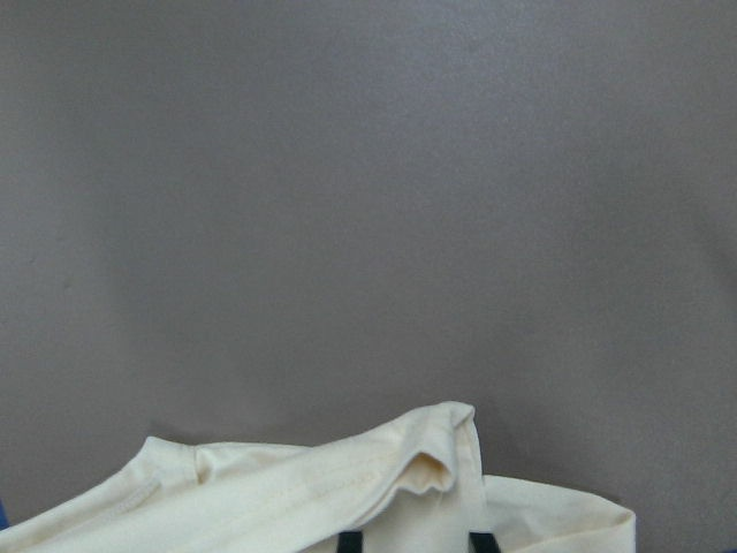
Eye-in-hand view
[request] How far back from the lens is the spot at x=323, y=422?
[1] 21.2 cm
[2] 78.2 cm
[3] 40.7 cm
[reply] [1]
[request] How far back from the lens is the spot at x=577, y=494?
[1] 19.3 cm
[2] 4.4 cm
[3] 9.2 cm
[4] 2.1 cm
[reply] [1]
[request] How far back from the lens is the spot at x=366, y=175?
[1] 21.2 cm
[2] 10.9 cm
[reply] [1]
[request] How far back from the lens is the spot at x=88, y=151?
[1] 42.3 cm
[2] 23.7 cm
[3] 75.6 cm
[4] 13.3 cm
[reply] [2]
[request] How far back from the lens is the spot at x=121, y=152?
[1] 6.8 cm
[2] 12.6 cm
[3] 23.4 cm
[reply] [3]
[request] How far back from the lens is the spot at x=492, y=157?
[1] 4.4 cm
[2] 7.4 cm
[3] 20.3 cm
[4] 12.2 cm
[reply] [3]
